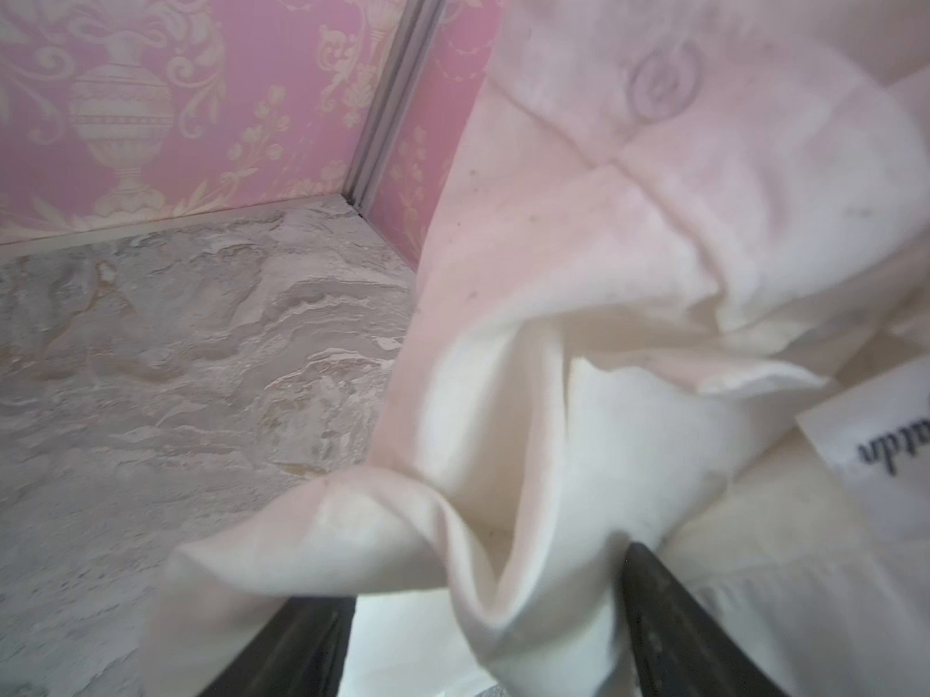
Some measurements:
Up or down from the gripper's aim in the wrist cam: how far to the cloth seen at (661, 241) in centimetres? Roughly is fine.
up: 7

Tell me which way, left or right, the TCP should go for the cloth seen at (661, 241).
right

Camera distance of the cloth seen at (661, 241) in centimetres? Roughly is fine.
7

